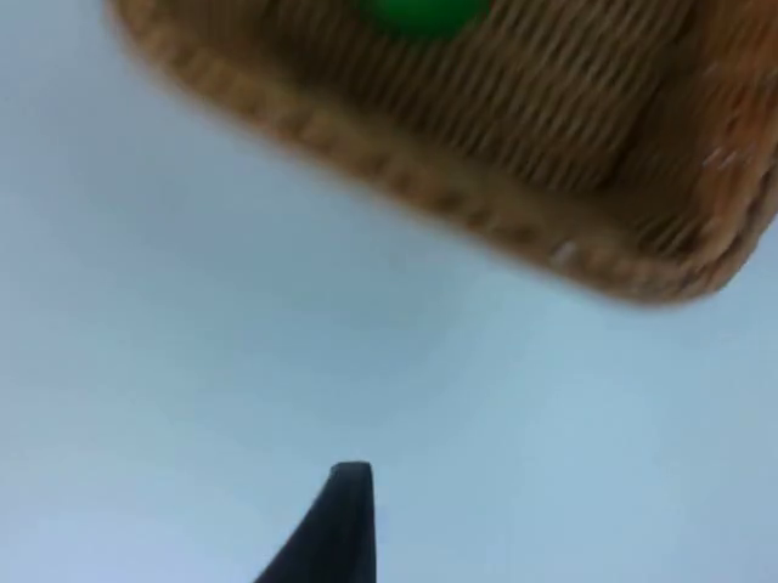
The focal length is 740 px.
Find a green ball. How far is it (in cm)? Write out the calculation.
Position in the image: (441, 21)
Edge pixels: (373, 18), (477, 18)
Size in the image = 477 − 373 = 104 px
True size ≈ 3.5 cm
Distance from the camera = focal length × true size ÷ size in the image = 740 × 3.5 ÷ 104 = 24.9 cm
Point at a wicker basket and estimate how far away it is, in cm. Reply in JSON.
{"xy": [592, 134], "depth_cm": 26.5}
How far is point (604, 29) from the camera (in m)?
0.26
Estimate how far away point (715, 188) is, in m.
0.22
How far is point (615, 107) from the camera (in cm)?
26.5
